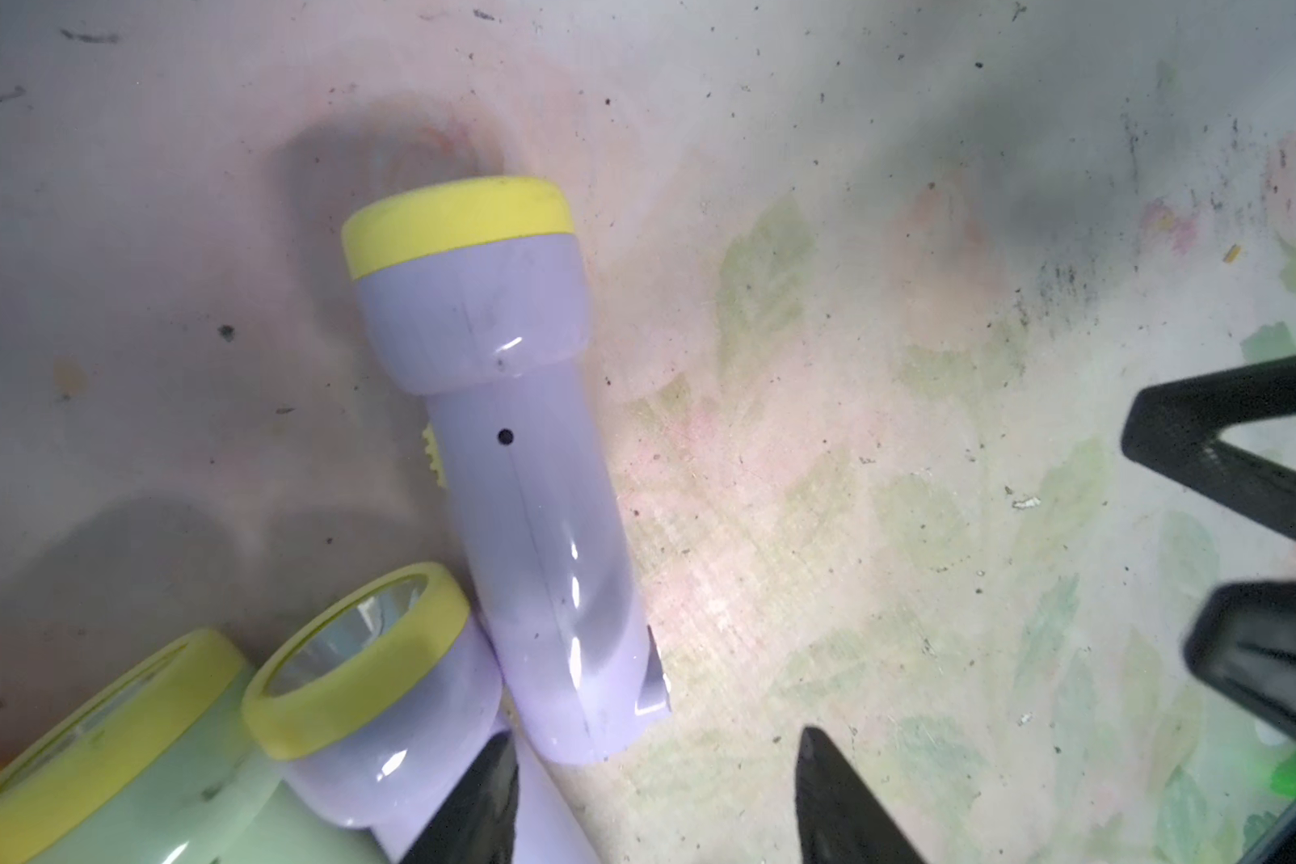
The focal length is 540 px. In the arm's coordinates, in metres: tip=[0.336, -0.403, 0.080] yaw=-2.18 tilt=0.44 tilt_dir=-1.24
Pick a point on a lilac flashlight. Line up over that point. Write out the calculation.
Lilac flashlight: pixel (519, 481)
Where the gripper would land: (622, 649)
Error right in the image: about -0.021 m
Error up in the image: about 0.039 m
Image right, in the arm's axes = (cos(yaw), sin(yaw)) = (cos(-2.18), sin(-2.18)) = (-0.572, -0.820)
Image up, in the arm's axes = (-sin(yaw), cos(yaw)) = (0.820, -0.572)
Move = error right * image right + error up * image up = -0.021 * (-0.572, -0.820) + 0.039 * (0.820, -0.572) = (0.044, -0.005) m
New position = tip + move = (0.336, -0.403) + (0.044, -0.005) = (0.380, -0.408) m
Length of the move = sqrt(0.044^2 + (-0.005)^2) = 0.044 m
Lined up already (within 0.02 m)? 0.044 >= 0.02, so no
